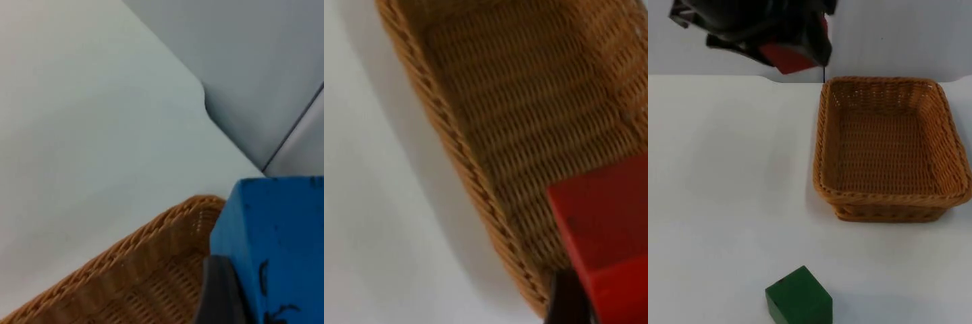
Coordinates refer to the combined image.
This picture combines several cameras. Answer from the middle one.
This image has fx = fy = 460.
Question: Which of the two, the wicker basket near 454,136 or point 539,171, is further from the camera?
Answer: Point 539,171 is more distant.

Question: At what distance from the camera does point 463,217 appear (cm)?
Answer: 35 cm from the camera.

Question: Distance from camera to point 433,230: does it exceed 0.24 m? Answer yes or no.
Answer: Yes.

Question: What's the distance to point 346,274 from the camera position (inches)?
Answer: Estimated at 13 in.

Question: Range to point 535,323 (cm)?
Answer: Maybe 33 cm.

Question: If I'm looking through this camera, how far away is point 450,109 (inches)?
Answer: That's 12 in.

